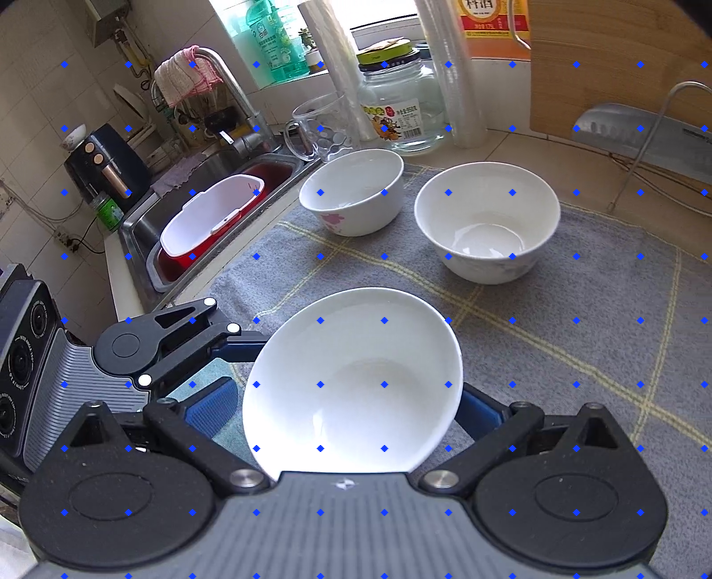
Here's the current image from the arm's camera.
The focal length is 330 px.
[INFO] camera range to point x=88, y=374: 0.133 m
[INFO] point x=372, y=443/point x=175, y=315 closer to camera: point x=372, y=443
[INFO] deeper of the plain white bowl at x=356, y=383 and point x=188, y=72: point x=188, y=72
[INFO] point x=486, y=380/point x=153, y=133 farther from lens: point x=153, y=133
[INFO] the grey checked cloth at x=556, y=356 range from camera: 0.183 m
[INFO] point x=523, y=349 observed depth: 0.196 m
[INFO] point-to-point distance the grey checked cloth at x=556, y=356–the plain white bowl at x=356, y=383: 0.134 m
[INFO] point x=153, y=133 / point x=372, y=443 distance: 1.469 m
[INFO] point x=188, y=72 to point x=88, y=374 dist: 0.604 m
